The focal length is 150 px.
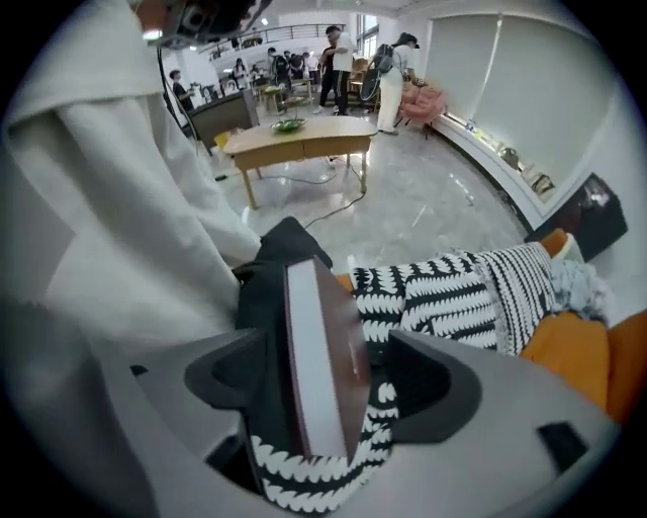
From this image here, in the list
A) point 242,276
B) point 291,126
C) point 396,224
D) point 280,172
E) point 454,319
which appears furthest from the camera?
point 280,172

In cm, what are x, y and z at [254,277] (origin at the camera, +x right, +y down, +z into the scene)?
(-9.5, 3.0, 19.6)

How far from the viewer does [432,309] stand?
30.8 centimetres

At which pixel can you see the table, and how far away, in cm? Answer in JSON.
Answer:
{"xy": [303, 137], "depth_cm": 67.6}

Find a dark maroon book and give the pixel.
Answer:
(318,364)

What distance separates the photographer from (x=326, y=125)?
0.760 meters

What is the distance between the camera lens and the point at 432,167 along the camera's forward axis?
134.0 centimetres

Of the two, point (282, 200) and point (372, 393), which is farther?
point (282, 200)

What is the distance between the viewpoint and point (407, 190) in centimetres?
111.9

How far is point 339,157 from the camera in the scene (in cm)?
137.7

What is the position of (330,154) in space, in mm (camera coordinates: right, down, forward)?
(35, -581, 776)

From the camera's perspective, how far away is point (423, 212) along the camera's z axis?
999mm

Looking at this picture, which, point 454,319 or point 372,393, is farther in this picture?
point 454,319

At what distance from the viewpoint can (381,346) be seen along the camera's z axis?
0.908ft

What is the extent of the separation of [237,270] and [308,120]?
1.131 m

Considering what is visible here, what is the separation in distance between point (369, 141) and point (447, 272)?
0.802 m

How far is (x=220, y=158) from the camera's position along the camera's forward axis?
164.4 cm

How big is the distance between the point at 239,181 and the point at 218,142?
1193 mm

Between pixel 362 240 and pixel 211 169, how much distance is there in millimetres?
2033
